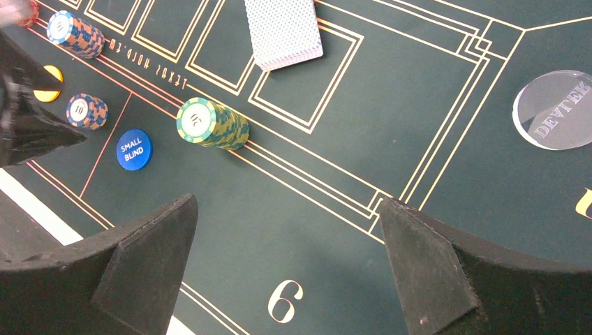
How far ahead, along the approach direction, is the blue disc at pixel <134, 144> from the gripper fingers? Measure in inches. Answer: about 6.5 in
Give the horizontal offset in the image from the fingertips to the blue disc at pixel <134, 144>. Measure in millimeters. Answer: 183 mm left
